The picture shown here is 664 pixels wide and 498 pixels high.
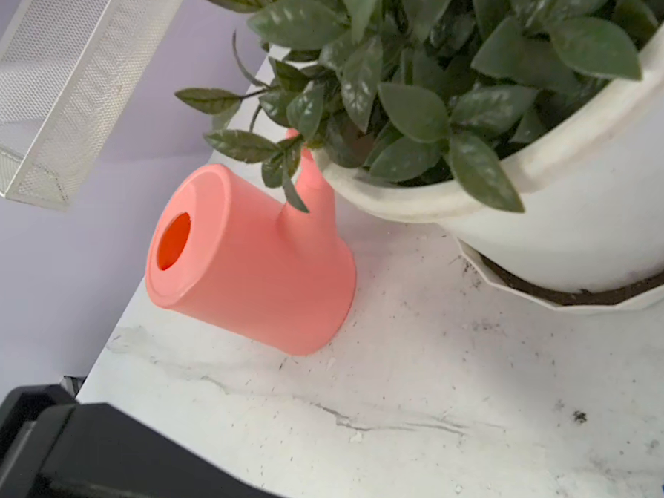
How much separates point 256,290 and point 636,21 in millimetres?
236

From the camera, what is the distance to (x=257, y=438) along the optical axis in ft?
1.25

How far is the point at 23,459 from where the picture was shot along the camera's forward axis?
0.12 m

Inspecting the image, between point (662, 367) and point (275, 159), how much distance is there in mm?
190

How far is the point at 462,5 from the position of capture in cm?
15.0

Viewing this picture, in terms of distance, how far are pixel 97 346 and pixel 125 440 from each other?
0.64m

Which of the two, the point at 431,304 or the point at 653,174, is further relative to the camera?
the point at 431,304

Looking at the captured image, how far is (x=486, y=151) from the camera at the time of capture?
139mm

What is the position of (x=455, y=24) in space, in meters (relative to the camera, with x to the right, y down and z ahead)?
(0.036, -0.062, 0.148)

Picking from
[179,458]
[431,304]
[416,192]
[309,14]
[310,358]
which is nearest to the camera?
[179,458]

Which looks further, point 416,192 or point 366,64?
point 416,192

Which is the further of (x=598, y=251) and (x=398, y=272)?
(x=398, y=272)

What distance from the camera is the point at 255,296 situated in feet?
1.04

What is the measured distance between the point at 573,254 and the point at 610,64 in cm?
10.4

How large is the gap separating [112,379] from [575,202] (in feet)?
1.85

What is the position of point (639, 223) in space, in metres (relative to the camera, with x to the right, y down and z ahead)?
(0.118, -0.009, 0.194)

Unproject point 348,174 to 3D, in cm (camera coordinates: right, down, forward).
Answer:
(0.6, -2.6, 18.8)

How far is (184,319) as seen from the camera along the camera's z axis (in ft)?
1.72

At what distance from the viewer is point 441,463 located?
0.28m

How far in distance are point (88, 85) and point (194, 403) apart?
0.28 metres

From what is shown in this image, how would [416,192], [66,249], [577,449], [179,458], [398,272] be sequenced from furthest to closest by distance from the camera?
[66,249], [398,272], [577,449], [416,192], [179,458]

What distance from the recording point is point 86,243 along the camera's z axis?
2.058ft

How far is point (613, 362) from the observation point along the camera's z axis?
0.778 ft
